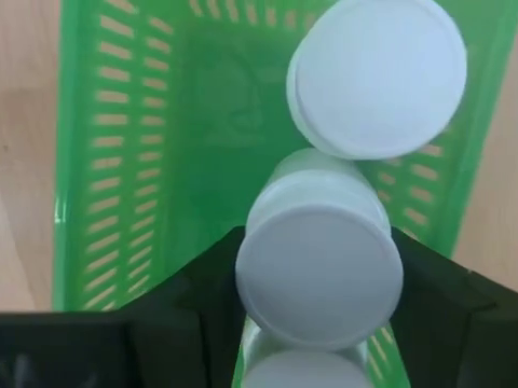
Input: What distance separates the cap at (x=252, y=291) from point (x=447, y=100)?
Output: 61 mm
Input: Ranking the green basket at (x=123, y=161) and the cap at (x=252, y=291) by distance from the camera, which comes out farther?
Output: the green basket
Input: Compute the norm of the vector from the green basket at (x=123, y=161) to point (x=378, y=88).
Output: 88 mm
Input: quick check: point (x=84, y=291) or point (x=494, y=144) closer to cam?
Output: point (x=84, y=291)
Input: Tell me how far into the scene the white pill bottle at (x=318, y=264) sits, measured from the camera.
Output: 76 mm
